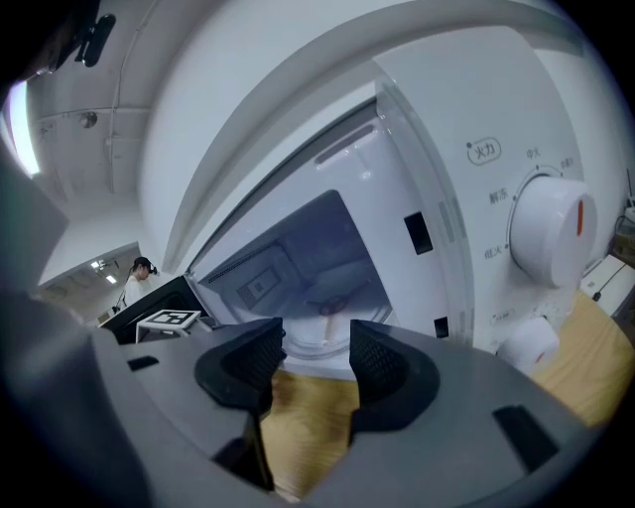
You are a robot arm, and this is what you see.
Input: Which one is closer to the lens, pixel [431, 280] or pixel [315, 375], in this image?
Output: That's pixel [431, 280].
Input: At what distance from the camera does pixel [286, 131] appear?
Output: Pixel [286, 131] sits about 20.0 in away.
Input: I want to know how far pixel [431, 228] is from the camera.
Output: Somewhere near 2.6 in.
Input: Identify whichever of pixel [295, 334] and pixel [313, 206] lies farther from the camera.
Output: Pixel [295, 334], I'd say.
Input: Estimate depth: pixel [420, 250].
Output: I'd say 2.9 in.
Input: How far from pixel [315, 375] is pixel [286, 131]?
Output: ~29.6 in
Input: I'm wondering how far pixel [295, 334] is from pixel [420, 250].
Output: 10.1 in or so.
